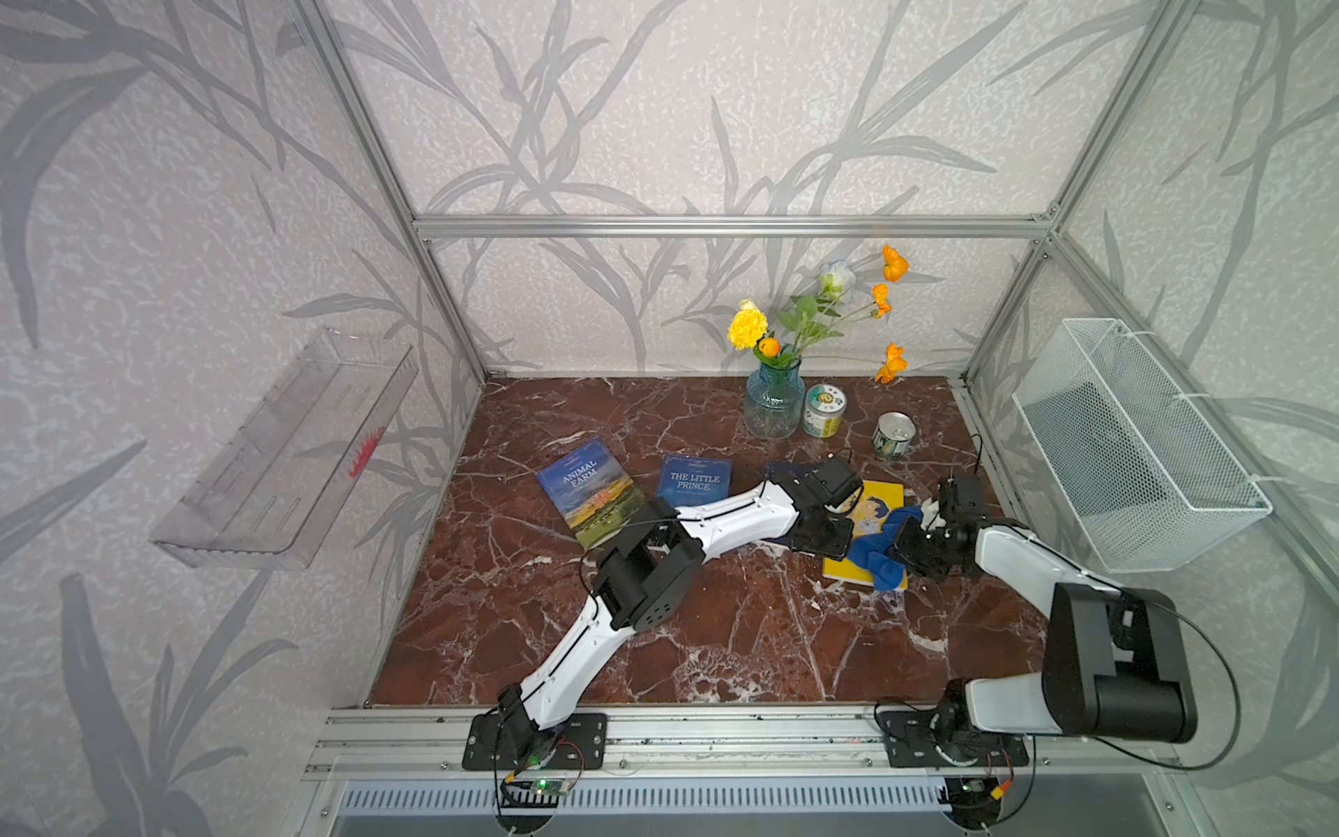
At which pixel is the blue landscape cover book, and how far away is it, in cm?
(588, 489), 101.9 cm
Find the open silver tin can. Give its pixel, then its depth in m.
(896, 431), 1.058 m
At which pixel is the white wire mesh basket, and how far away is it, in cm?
(1078, 397), 94.6 cm
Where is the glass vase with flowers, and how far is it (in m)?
(775, 396), 1.034 m
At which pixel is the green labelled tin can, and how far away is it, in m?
(825, 403), 1.066 m
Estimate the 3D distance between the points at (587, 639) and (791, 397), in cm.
61.7
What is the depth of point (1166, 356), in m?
0.74
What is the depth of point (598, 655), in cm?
60.4
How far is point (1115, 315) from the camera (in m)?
0.80
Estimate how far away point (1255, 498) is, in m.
0.60
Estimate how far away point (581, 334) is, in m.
1.19
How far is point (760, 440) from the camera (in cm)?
111.3
